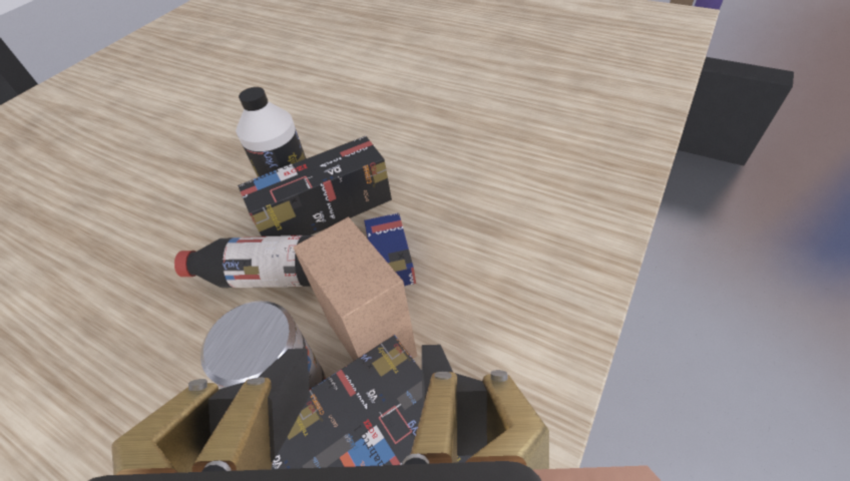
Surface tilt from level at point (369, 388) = 0°
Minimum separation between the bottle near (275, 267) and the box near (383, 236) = 2.0 inches
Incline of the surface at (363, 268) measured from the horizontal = 0°
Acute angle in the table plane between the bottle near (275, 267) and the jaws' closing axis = 4°
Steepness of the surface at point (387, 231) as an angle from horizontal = 0°
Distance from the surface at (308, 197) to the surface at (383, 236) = 3.9 inches
